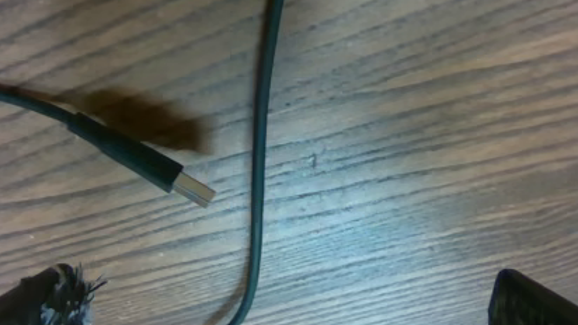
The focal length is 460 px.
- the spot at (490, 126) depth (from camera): 16.0 cm
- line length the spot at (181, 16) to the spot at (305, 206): 8.1 cm
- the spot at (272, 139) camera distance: 15.6 cm
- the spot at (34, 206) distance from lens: 16.3 cm
